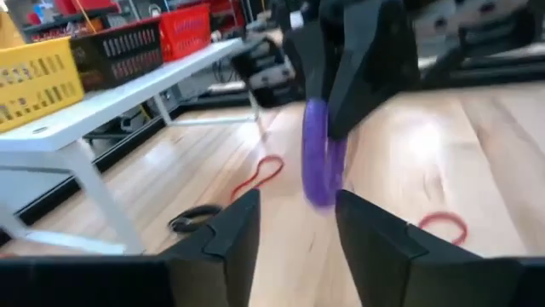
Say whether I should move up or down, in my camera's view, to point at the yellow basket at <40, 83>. up
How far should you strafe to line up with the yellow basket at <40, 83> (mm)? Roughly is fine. 220 mm left
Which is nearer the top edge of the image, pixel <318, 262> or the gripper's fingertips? the gripper's fingertips
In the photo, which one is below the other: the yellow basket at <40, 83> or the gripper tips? the gripper tips
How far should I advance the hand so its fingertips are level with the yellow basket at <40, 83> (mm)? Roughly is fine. 154 mm
